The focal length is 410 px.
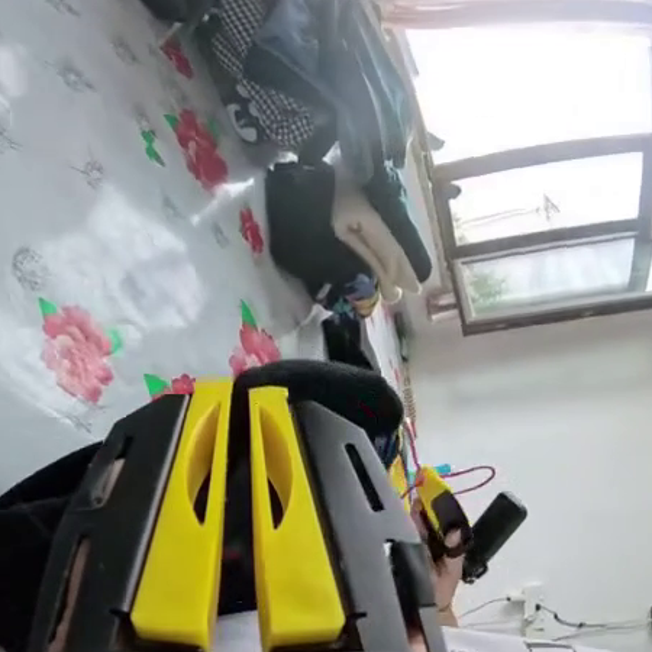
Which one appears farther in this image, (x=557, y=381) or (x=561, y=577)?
(x=557, y=381)

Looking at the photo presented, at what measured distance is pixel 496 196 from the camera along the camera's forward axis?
8.290 ft

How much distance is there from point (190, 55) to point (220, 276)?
1.463ft

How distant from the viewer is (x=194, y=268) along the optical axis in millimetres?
528

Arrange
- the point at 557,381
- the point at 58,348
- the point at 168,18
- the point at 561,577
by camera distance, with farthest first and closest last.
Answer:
the point at 557,381 > the point at 561,577 > the point at 168,18 > the point at 58,348

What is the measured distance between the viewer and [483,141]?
223.5 cm

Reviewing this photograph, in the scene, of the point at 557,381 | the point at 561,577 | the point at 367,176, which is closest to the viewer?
the point at 367,176

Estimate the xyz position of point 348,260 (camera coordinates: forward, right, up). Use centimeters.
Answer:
(90.1, 5.1, 14.5)

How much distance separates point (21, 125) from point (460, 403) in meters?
2.645

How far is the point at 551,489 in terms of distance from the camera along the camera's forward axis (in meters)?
2.069

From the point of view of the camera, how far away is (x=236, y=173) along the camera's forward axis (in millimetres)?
736

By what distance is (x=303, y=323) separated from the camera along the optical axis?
0.917 meters

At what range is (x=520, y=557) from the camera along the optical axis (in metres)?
1.919

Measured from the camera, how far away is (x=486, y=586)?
1.888m

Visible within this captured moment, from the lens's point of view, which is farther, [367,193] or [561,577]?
[561,577]

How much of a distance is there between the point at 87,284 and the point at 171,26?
1.892ft

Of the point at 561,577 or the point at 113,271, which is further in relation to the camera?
the point at 561,577

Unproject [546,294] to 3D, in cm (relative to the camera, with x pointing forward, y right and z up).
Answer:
(262.1, 151.2, 24.3)

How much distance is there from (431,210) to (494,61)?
3.019 ft

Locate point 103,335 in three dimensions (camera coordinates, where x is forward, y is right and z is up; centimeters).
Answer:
(34.0, -20.4, -0.4)

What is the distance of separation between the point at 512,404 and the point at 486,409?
168 millimetres

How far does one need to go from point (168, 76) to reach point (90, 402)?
1.768ft

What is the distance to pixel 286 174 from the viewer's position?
906 millimetres
